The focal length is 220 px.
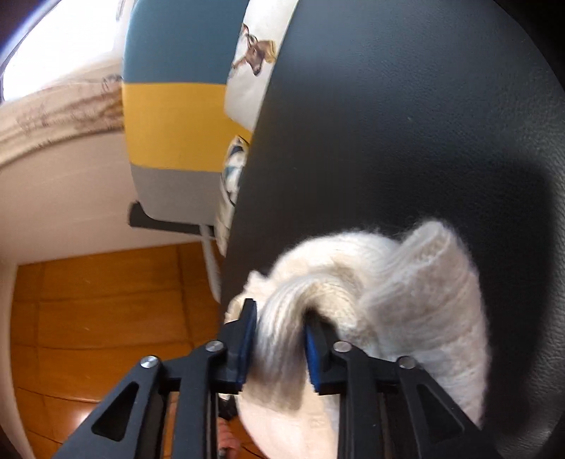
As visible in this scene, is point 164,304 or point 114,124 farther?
point 164,304

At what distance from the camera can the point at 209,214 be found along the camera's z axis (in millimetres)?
1104

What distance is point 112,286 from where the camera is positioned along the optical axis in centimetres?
126.2

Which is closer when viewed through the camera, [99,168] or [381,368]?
[381,368]

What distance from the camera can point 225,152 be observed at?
31.63 inches

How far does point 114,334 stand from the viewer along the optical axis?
1.061 metres

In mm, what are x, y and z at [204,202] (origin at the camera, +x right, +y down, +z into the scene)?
(-366, -206, 1026)

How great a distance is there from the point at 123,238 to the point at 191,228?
2.323ft

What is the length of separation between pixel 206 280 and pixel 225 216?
1049mm

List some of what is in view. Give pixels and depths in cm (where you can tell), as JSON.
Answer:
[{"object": "sweater", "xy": [406, 300]}, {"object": "striped cushion", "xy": [177, 116], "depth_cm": 63.4}]

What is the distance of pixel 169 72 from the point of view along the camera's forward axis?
48.8 centimetres

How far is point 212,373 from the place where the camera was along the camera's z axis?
63 mm

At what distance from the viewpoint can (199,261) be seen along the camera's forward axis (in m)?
1.733

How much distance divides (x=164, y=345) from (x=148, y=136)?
1.235 meters

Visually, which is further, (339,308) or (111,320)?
(111,320)

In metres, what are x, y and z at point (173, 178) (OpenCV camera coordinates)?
(-0.472, -0.299, 0.872)

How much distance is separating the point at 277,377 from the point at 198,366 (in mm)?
41

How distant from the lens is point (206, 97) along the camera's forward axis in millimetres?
597
